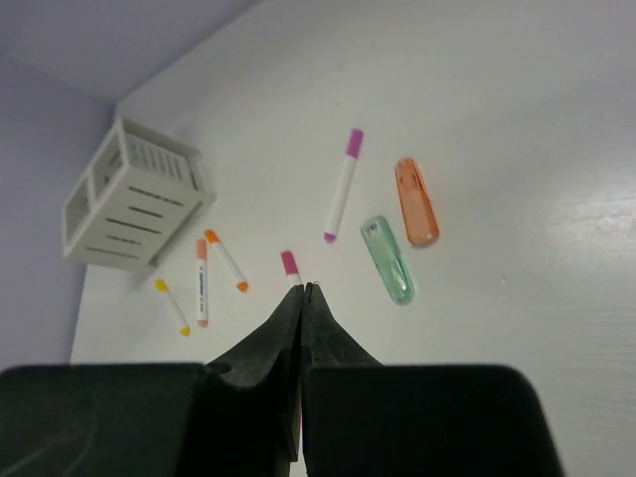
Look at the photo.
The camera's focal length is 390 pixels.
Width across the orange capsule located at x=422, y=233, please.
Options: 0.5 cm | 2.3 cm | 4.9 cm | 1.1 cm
2.3 cm
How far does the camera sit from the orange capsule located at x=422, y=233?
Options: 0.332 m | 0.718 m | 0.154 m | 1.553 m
0.332 m
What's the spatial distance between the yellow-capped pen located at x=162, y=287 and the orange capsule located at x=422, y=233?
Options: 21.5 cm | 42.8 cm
42.8 cm
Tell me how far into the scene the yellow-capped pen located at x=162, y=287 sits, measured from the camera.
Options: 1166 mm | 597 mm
597 mm
